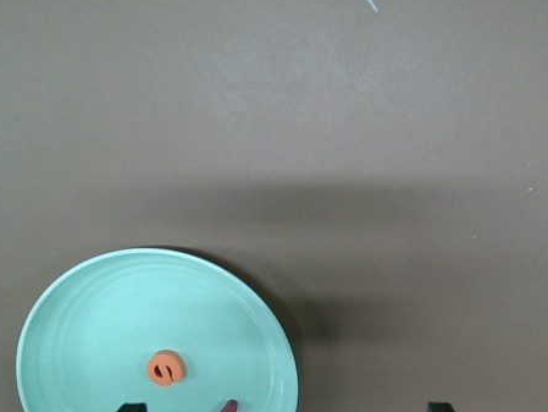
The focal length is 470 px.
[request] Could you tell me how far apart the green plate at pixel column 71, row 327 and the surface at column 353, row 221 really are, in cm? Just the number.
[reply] 21.6
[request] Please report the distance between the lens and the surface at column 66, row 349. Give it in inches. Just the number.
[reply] 13.9
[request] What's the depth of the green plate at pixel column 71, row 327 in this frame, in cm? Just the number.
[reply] 35.0
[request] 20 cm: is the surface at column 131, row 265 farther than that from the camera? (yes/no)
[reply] yes
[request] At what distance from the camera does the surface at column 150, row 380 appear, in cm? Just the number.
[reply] 35.5
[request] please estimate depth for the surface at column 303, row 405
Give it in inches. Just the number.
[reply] 13.8
